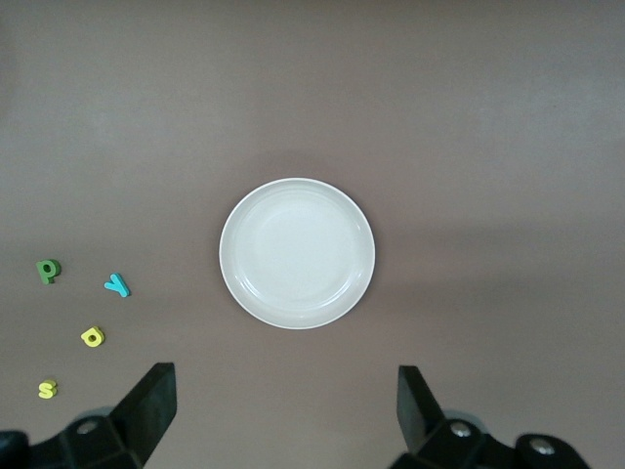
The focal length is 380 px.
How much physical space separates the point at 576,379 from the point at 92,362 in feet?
2.27

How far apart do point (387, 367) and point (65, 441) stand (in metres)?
0.48

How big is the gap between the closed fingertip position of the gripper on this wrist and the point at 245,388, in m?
0.42

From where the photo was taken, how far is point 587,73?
1.518ft

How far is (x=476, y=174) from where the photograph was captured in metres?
0.49

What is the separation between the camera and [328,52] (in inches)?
18.16

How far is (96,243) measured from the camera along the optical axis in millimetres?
507

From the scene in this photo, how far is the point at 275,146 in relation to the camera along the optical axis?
482 mm

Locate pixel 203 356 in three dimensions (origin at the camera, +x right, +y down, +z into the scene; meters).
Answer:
(-0.158, 0.171, 0.535)

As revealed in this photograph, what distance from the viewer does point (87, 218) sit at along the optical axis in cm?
50.1

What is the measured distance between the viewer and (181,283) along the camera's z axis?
516mm

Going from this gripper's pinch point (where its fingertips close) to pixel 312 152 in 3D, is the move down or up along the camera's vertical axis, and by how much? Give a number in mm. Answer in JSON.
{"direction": "up", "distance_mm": 166}

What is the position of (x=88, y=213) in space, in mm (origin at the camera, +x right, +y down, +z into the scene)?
(-302, -30, 499)

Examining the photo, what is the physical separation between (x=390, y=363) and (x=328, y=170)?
28.3 centimetres

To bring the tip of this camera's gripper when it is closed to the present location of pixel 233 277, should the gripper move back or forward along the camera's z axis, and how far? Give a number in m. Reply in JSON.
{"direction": "forward", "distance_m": 0.331}

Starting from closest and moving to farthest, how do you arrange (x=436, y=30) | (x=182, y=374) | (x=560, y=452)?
1. (x=560, y=452)
2. (x=436, y=30)
3. (x=182, y=374)

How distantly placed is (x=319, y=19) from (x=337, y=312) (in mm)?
367

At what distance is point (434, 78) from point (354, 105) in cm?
10.2

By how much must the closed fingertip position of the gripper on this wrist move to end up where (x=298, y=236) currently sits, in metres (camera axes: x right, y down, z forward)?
(-0.011, -0.059, 0.334)

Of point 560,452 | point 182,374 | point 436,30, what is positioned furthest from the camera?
point 182,374

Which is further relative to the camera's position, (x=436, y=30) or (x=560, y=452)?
(x=436, y=30)

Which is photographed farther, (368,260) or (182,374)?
(182,374)

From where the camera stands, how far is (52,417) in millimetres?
555

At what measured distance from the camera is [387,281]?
1.680ft

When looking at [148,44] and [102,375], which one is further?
[102,375]

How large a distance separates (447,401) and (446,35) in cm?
49.0

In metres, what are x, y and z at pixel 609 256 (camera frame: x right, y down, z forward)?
(0.396, 0.027, 0.503)
